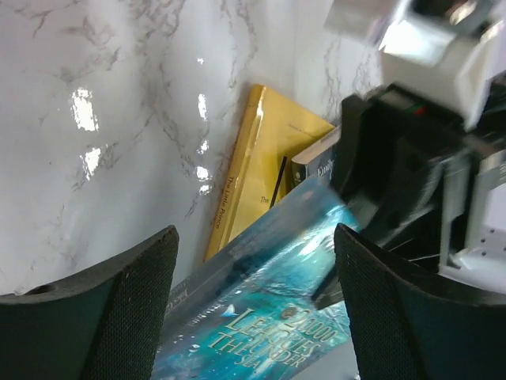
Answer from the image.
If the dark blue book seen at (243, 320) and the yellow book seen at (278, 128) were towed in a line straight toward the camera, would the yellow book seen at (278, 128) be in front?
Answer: No.
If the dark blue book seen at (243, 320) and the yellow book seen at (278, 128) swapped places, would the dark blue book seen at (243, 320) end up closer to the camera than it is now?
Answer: No.
